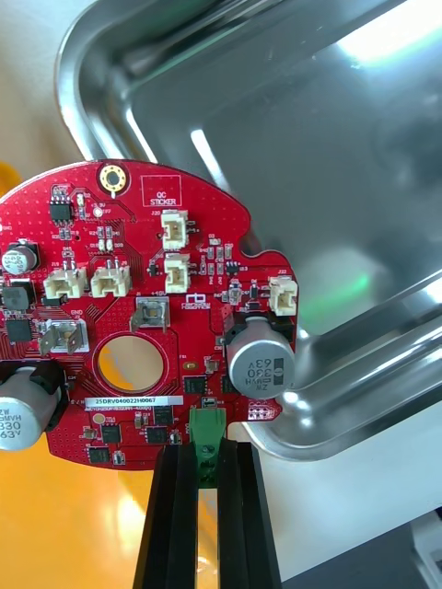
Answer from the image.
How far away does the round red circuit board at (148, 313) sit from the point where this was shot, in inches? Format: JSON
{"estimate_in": 4.2}
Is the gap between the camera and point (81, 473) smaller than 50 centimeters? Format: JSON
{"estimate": true}
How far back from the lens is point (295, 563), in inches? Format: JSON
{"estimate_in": 10.1}
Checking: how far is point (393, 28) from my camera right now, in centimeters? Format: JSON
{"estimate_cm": 18.9}
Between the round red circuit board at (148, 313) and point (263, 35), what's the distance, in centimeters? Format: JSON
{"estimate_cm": 16.6}
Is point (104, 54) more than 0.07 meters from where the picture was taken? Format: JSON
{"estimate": true}
